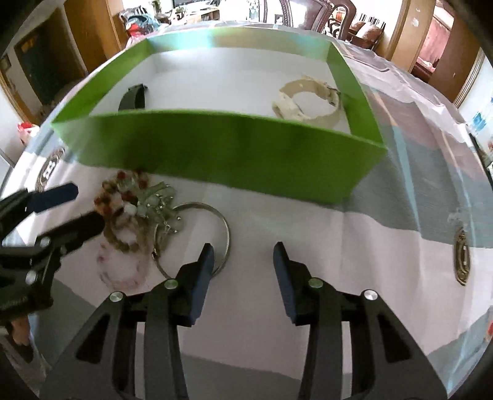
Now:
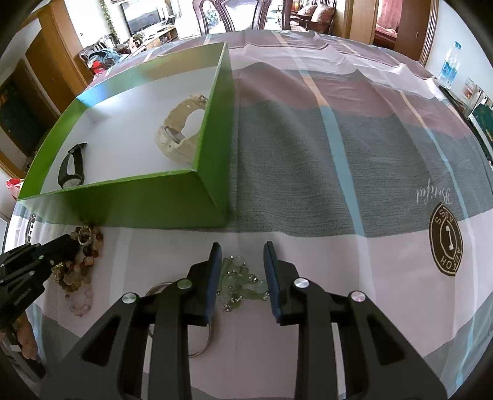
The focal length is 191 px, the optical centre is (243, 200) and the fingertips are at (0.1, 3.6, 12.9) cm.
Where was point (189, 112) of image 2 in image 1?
[297, 90]
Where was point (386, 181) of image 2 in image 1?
[432, 200]
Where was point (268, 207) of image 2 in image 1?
[368, 197]
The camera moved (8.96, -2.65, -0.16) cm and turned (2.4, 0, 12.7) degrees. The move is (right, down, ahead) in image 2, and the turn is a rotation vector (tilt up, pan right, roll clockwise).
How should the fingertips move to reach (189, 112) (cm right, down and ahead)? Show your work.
Match in image 1: (297, 90)
Lens distortion: too large to triangulate
Depth by eye ≈ 17.6 cm
Right of the camera ≈ -5.6 cm
Down from the camera ≈ -9.1 cm
Offset = (right, down, depth) − fingertips = (-5.6, -9.1, 17.6) − (0.1, 3.6, 12.9) = (-5.7, -12.7, 4.7) cm
Between the fingers? no
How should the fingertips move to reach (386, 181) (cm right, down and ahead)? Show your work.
Match in image 1: (432, 200)
Lens distortion: too large to triangulate
Depth by eye ≈ 14.6 cm
Right of the camera ≈ 14.0 cm
Down from the camera ≈ -1.9 cm
Offset = (right, down, depth) − fingertips = (14.0, -1.9, 14.6) − (0.1, 3.6, 12.9) = (13.9, -5.5, 1.7) cm
Between the fingers? no
